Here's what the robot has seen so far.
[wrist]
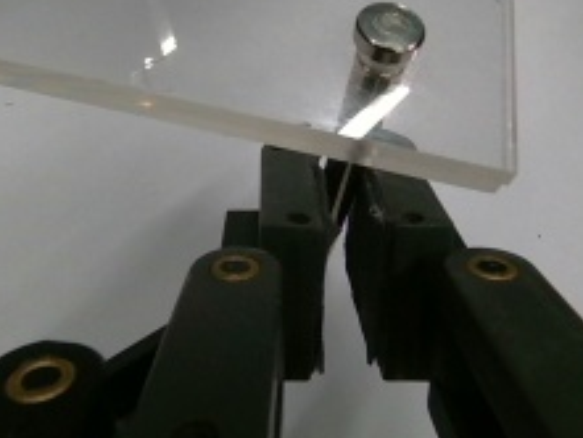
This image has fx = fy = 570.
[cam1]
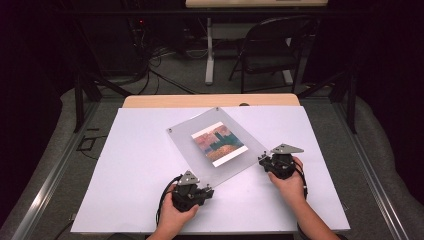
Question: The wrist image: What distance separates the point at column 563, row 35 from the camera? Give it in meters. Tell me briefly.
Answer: Looks like 0.191 m.

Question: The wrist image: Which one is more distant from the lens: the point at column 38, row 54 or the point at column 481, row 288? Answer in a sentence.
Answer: It's the point at column 38, row 54.

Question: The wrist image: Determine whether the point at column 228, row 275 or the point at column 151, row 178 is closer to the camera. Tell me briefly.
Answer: Should be the point at column 228, row 275.

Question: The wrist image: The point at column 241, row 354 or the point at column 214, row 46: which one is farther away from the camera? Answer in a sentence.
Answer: That's the point at column 214, row 46.

